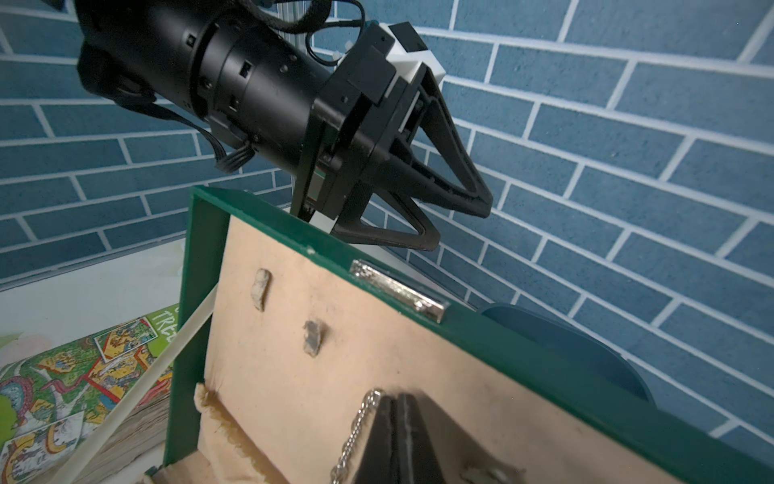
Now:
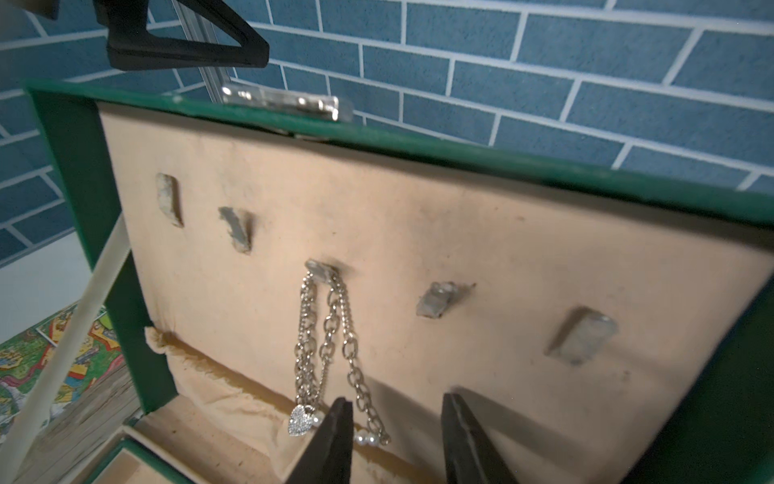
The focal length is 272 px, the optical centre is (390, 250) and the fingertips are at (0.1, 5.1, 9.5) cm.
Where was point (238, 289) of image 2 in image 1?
[294, 383]
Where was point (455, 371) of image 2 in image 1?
out of view
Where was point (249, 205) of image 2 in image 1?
[328, 319]
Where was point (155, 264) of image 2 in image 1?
[226, 330]
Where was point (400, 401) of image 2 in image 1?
out of view
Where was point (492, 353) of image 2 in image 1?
out of view
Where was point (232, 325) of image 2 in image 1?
[276, 412]
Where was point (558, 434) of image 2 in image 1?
out of view
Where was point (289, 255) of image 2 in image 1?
[351, 373]
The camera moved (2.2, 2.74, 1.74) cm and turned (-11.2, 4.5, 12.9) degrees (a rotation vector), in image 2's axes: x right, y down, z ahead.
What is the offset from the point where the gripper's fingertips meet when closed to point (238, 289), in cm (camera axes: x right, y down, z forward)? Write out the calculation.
Same point in image 1: (294, 383)
Lens distortion: small
With the camera's turn undone = (294, 383) rotated by (11.2, -4.5, -12.9) degrees = (303, 344)
Parallax in x = 303 - 238 = 65 px
Pixels from centre = 303 - 390 = -87 px
Depth = (focal length × move right - pixels from centre × move ahead) / parallax = (272 × 2.2 - (-87) × 1.74) / 65 = (598.4 - (-151.38)) / 65 = 749.78 / 65 = 11.5 cm
Right of the camera ≈ -6.5 cm
Down from the camera ≈ 1.5 cm
From the fingertips = (right, down, depth) - fingertips = (-6.5, 1.5, 11.5) - (0.1, 5.1, 9.5) = (-6.6, -3.6, 2.0) cm
Would the fingertips close on that exact spot? no
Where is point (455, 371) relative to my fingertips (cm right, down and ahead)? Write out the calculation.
Same point in image 1: out of view, so can't triangulate
Estimated depth ≈ 9.1 cm
Right of the camera ≈ 2.2 cm
Down from the camera ≈ 3.7 cm
From the fingertips = (right, down, depth) - fingertips = (2.2, 3.7, 9.1) - (0.1, 5.1, 9.5) = (2.1, -1.4, -0.4) cm
Would the fingertips close on that exact spot? maybe
